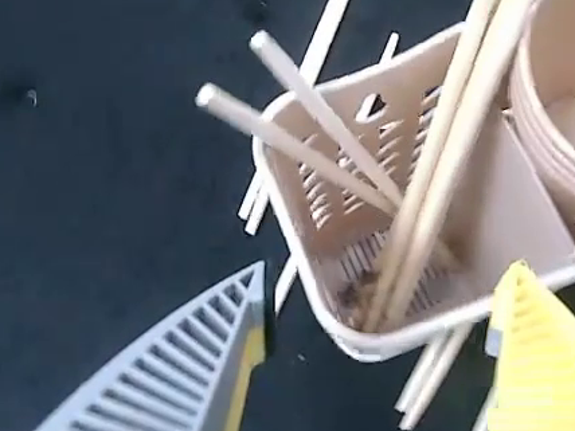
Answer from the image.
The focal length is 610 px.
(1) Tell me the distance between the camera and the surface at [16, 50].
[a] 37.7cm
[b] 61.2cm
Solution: a
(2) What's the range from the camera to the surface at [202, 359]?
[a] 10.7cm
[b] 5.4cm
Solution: a
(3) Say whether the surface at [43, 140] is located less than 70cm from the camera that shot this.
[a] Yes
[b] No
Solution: a
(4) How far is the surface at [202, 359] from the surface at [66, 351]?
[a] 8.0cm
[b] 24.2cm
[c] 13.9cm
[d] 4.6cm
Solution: b
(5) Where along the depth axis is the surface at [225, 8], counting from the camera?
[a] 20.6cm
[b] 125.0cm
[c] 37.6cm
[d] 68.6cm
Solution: c
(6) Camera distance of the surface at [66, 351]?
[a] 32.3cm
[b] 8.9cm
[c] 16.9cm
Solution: a
